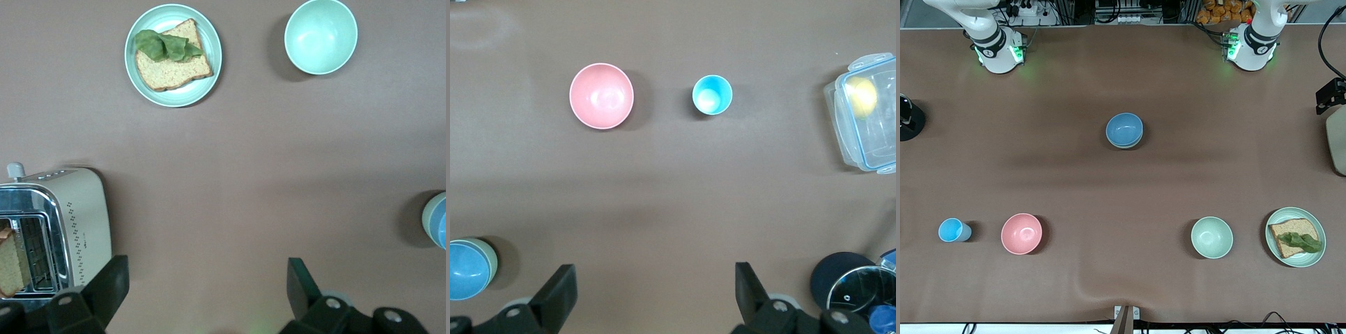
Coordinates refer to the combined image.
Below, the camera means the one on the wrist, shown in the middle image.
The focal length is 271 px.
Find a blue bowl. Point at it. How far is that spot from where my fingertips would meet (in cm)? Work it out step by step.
Where the fingertips would meet: pixel (656, 266), depth ≈ 16.4 cm
Blue bowl: pixel (464, 270), depth ≈ 62.0 cm
Forward = object depth - fingertip depth = 62.0 - 16.4 = 45.6 cm
Right of the fingertips ≈ -47.7 cm
Down from the fingertips ≈ 17.8 cm
Distance = √(forward² + right² + down²) = √(45.6² + (-47.7)² + 17.8²) = 68.3 cm
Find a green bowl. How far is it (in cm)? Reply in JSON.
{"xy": [492, 258], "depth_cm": 62.3}
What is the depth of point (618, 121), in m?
0.58
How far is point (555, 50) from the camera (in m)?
0.60
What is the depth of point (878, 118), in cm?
54.8
